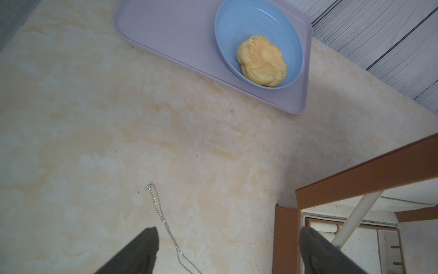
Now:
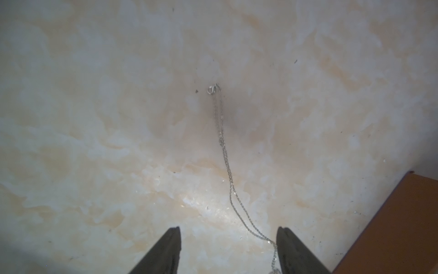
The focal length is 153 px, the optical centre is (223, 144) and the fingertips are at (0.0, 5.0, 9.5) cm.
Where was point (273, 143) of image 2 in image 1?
[198, 206]
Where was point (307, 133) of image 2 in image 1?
[218, 192]
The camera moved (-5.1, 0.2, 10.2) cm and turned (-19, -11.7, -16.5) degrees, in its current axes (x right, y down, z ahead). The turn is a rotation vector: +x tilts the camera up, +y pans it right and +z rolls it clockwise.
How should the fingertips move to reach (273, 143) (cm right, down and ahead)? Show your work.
Match in image 1: (198, 206)
Lens distortion: small
Without the rotation = (198, 206) rotated by (19, 11.7, 16.5) degrees = (222, 148)
Shift in x = 222 - 273 = -51 px
Pixels from centre = 222 - 223 = -1 px
Depth = (focal length * move right - pixels from centre * move ahead) / shift = (153 * (-5.1) - (-1) * 10.2) / (-51) = (-780.3 - (-10.2)) / (-51) = -770.1 / (-51) = 15.1 cm
Right of the camera = (x - centre x) * depth / focal length = (273 - 223) * 15.1 / 153 = 4.9 cm
Down from the camera = (y - centre y) * depth / focal length = (143 - 144) * 15.1 / 153 = -0.1 cm
Offset = (right, down, depth) - fingertips = (4.9, -0.1, 15.1) - (0.0, 5.0, 9.5) = (4.9, -5.1, 5.6) cm
Between the fingers? no
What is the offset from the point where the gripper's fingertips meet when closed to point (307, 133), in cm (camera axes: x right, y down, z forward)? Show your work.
Match in image 1: (218, 192)
Lens distortion: small
Without the rotation = (218, 192) rotated by (19, 11.7, 16.5) degrees = (243, 142)
Shift in x = 243 - 307 = -64 px
Pixels from centre = 243 - 223 = 20 px
Depth = (focal length * move right - pixels from centre * move ahead) / shift = (153 * (-5.1) - 20 * 10.2) / (-64) = (-780.3 - 204) / (-64) = -984.3 / (-64) = 15.4 cm
Right of the camera = (x - centre x) * depth / focal length = (307 - 223) * 15.4 / 153 = 8.5 cm
Down from the camera = (y - centre y) * depth / focal length = (133 - 144) * 15.4 / 153 = -1.1 cm
Offset = (right, down, depth) - fingertips = (8.5, -1.1, 15.4) - (0.0, 5.0, 9.5) = (8.5, -6.1, 5.9) cm
Between the fingers? no
